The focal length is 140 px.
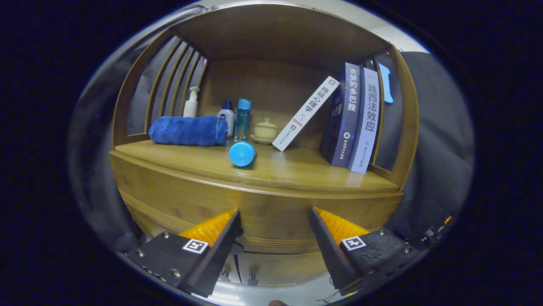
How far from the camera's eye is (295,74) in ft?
1.40

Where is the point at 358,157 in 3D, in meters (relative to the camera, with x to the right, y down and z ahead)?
(0.155, -0.002, 0.228)

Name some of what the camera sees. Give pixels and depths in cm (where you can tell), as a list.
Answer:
- saucer (264, 141): 38.1 cm
- small dark-capped bottle (226, 117)
- blue bottle (242, 137): 41.9 cm
- white pump bottle (191, 102): 35.0 cm
- wooden cabinet (254, 204): 14.0 cm
- countertop (297, 168): 21.4 cm

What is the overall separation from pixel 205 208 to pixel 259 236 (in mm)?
77

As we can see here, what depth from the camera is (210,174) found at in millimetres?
147

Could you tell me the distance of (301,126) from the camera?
0.31 m

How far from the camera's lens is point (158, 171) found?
5.04 inches

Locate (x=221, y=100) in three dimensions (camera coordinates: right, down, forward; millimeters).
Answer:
(-197, -247, 440)

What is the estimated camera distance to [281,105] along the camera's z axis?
458 mm

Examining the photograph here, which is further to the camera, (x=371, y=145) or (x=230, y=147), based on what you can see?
(x=230, y=147)

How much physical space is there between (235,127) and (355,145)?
1.106 feet

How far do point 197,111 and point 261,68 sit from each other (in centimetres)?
30.7

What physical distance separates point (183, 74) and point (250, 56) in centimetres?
25.9

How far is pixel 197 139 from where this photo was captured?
0.24 m

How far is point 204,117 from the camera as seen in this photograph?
0.26m

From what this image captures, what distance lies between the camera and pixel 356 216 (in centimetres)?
15.5

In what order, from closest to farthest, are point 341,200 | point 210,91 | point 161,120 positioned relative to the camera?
point 341,200, point 161,120, point 210,91
